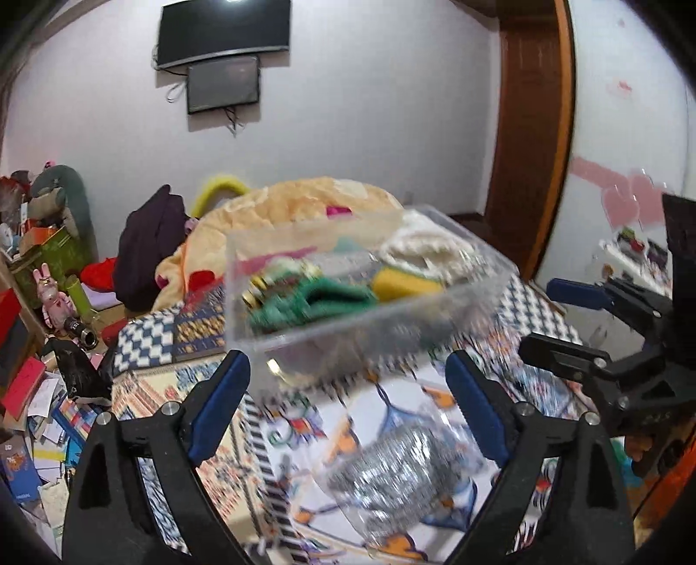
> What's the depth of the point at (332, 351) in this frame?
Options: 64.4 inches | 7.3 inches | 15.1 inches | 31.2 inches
7.3 inches
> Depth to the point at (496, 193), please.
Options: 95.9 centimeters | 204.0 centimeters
204.0 centimeters
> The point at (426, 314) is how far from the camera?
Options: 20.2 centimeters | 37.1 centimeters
20.2 centimeters
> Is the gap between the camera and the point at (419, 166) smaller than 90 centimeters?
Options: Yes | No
No
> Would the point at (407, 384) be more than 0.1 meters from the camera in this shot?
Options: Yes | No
Yes
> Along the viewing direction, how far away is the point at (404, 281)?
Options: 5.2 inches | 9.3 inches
9.3 inches
